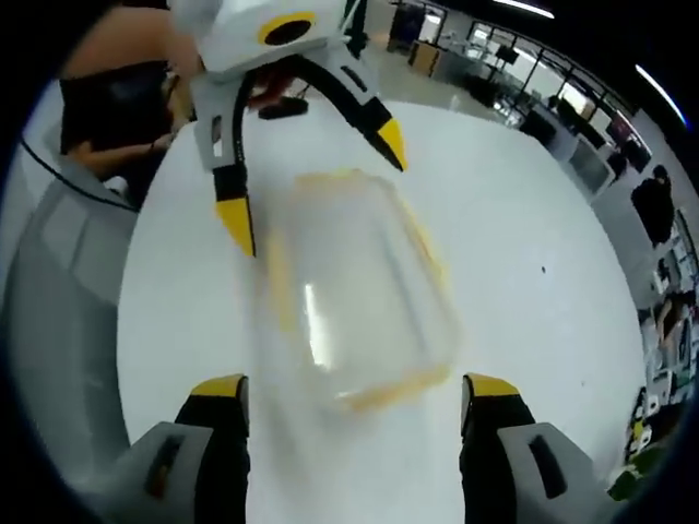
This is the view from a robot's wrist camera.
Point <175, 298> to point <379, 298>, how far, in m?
0.21
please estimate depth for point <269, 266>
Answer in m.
0.22
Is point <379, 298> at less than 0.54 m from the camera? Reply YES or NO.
YES
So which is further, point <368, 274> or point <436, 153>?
point <436, 153>
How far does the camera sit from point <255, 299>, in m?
0.20
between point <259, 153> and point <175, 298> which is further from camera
point <259, 153>
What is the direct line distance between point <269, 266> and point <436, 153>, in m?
0.34
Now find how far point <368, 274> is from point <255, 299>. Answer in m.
0.11
